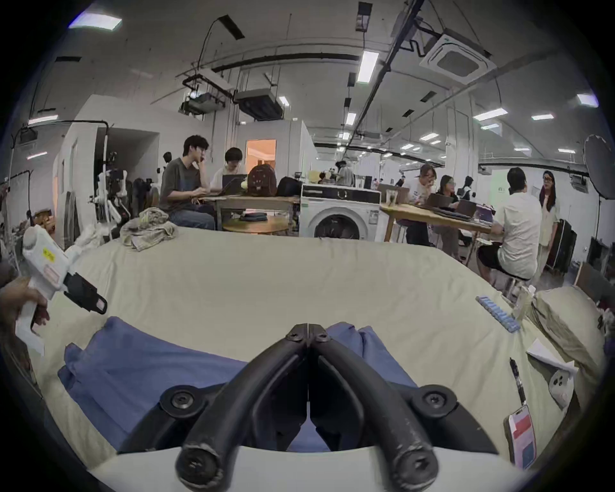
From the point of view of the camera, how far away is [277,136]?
5.45m

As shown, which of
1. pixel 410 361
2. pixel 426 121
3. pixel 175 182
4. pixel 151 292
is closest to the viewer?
pixel 410 361

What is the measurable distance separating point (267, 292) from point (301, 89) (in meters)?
7.86

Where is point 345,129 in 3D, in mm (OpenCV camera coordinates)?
(1653, -5122, 6825)

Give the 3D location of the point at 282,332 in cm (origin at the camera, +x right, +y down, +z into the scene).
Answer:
(-4.8, 17.1, 33.1)

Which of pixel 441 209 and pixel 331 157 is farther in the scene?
pixel 331 157

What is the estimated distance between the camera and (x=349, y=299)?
0.45 metres

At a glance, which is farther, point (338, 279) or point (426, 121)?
point (426, 121)

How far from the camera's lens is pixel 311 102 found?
5.99 metres

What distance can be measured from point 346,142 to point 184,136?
6424 millimetres

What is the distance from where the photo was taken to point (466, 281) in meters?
0.55

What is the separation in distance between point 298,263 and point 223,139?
20.280 ft

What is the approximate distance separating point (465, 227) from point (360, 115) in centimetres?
645.3

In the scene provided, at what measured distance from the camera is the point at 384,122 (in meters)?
6.54

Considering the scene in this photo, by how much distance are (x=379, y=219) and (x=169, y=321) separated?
4.570 feet

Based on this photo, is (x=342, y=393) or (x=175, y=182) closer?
(x=342, y=393)

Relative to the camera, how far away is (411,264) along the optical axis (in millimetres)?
683

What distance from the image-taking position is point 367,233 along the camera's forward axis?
1327mm

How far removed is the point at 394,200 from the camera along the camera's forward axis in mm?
1228

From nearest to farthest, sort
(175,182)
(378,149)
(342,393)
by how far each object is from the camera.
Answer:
(342,393) < (175,182) < (378,149)

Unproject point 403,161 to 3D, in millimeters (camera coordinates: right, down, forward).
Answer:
(4307, -3777, 6886)

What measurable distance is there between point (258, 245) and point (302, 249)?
201mm

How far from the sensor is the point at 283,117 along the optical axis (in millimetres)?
5443
